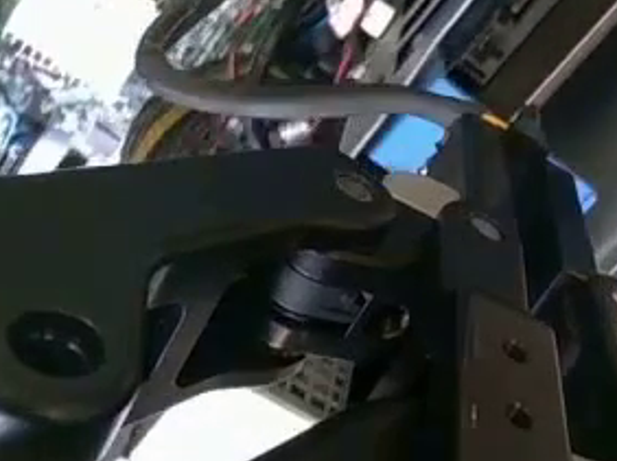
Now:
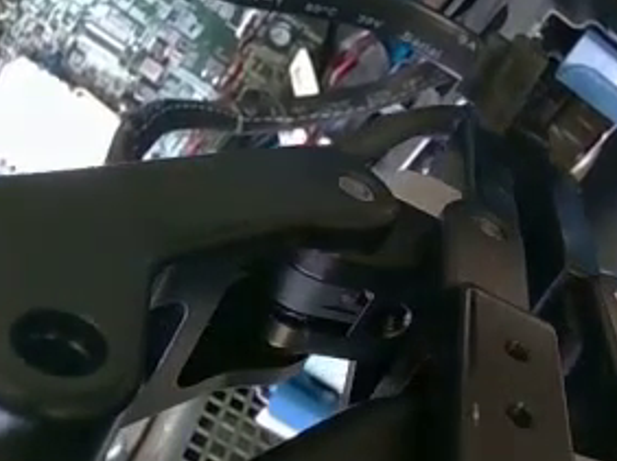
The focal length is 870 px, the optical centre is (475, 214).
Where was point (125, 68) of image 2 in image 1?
out of view
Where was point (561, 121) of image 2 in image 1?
out of view
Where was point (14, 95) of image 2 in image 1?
out of view
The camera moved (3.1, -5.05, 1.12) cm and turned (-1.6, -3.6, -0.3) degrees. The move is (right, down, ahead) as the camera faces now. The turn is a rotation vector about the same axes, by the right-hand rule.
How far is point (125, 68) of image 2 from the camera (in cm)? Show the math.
Match in image 1: out of view, so can't triangulate
Depth ≈ 30.6 cm
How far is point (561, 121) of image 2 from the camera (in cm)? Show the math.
Match in image 1: out of view, so can't triangulate
Depth ≈ 16.5 cm
